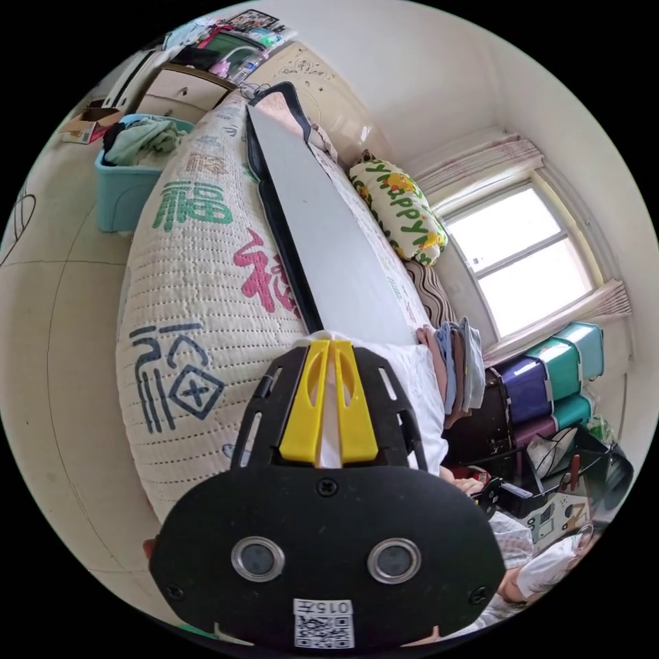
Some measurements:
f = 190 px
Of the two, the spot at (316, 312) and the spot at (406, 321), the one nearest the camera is the spot at (316, 312).
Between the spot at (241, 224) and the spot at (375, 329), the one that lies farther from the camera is the spot at (375, 329).
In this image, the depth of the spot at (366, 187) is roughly 1.443 m.
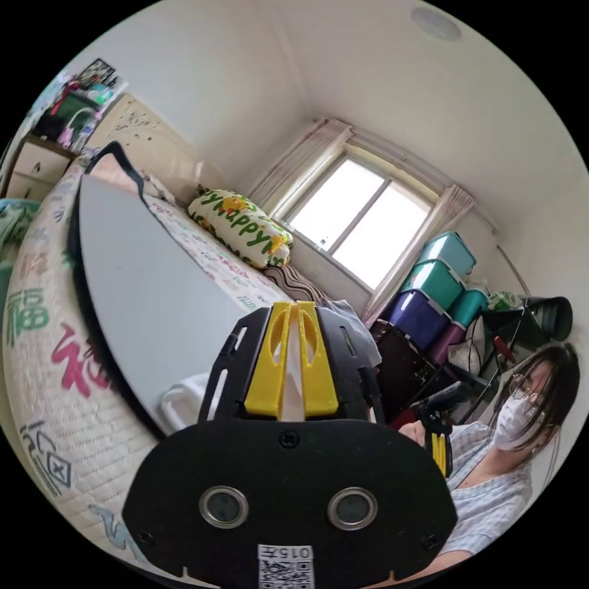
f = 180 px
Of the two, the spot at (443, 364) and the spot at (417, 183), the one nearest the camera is the spot at (443, 364).
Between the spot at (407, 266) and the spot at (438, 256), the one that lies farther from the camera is the spot at (407, 266).
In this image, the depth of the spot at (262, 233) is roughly 1.634 m.
